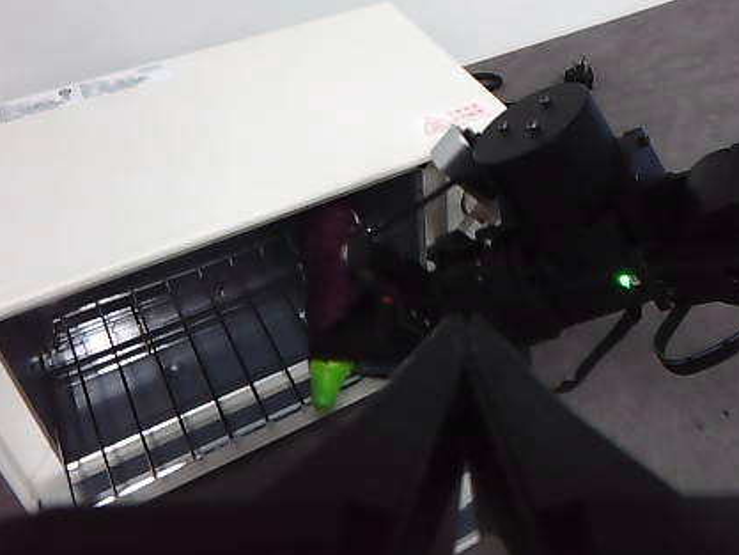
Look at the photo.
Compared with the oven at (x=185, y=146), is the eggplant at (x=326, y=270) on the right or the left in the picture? right
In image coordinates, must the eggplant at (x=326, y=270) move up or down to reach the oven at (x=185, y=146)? up
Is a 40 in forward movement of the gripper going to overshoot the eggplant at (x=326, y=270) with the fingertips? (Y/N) Y
